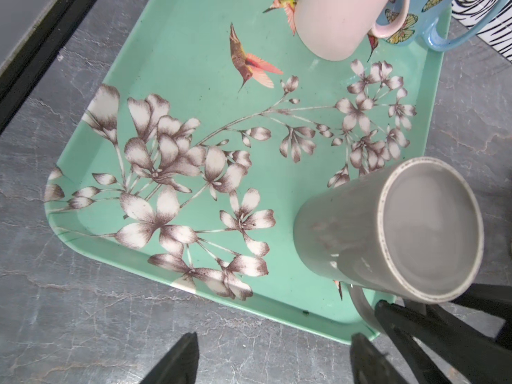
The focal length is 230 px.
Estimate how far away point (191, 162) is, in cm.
20.8
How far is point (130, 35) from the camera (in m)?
0.193
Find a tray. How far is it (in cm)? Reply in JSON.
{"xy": [174, 130], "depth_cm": 20.7}
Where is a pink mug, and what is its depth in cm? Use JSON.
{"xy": [333, 23], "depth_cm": 22.2}
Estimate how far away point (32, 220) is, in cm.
17.5
